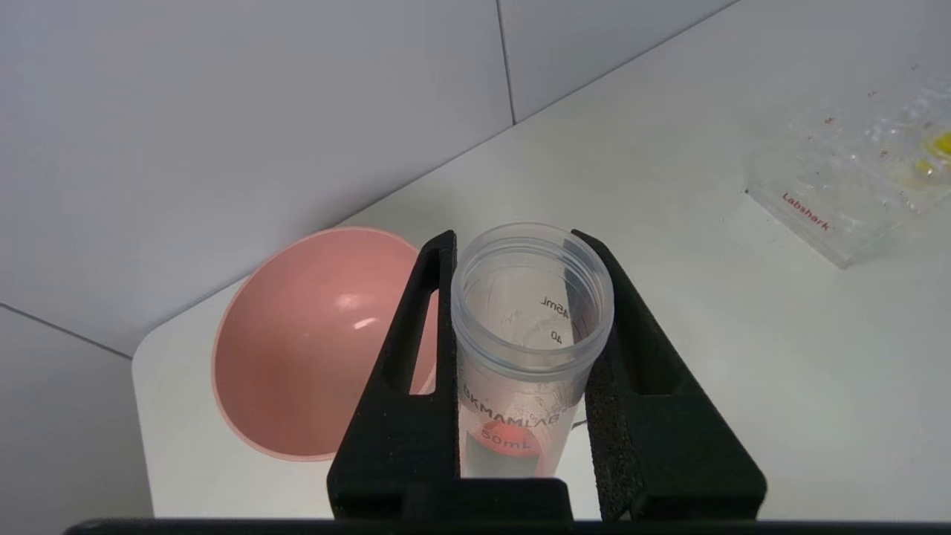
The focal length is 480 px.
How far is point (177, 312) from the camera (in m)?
0.40
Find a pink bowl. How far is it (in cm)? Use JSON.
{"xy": [308, 316], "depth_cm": 35.1}
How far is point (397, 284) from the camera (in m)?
0.34
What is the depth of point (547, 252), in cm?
10.6
